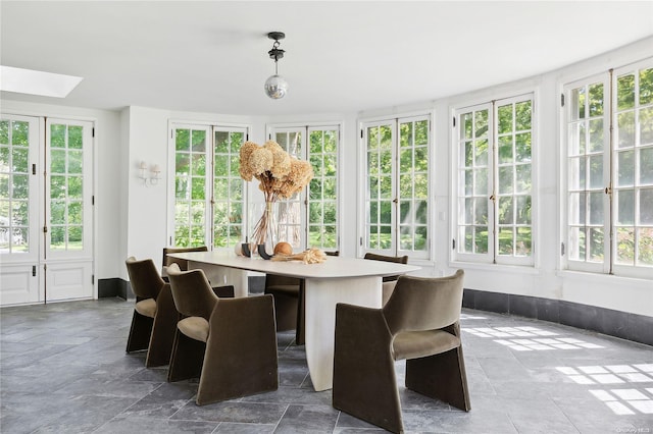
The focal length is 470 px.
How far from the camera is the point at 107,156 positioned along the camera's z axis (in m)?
6.65

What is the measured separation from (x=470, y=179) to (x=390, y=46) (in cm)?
233

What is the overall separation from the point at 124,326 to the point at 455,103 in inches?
181

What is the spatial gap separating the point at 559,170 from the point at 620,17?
5.44 feet

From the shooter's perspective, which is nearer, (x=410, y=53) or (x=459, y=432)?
(x=459, y=432)

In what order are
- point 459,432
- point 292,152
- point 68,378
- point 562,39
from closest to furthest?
point 459,432 < point 68,378 < point 562,39 < point 292,152

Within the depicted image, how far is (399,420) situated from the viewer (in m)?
2.38

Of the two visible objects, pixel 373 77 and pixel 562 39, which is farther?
pixel 373 77

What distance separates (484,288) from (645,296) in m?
1.78

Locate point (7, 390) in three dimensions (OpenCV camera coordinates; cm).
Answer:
(-207, 113, 303)

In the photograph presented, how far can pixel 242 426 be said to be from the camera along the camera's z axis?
249 cm

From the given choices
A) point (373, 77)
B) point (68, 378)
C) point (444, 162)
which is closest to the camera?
point (68, 378)

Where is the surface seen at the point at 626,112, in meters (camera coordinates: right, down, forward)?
(2.74, -0.95, 4.27)

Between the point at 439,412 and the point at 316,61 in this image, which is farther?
the point at 316,61

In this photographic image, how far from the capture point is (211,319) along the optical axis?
2764 mm

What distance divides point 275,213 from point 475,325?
8.22 ft

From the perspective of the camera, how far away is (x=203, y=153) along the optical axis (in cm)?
691

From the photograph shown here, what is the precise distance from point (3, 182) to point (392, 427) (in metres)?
5.95

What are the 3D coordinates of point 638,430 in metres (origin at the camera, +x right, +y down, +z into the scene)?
(1.62, 1.11, 2.43)

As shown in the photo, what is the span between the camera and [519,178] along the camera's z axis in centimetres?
529

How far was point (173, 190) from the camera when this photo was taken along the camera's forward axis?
22.0ft

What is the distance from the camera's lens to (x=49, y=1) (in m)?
3.26

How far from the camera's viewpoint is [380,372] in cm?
245
